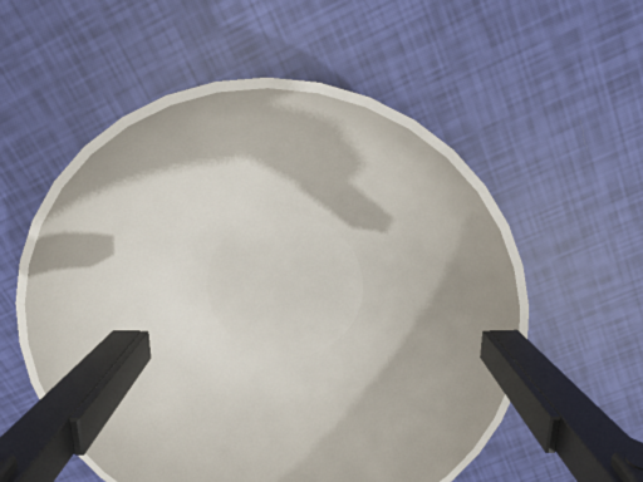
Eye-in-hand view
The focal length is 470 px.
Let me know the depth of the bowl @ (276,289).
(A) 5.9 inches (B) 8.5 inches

B

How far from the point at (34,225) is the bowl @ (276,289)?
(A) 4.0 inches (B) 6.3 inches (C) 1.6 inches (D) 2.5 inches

A

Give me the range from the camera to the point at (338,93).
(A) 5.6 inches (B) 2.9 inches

A

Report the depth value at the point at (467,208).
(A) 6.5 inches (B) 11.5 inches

A

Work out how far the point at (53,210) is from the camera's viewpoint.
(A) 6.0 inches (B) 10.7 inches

A

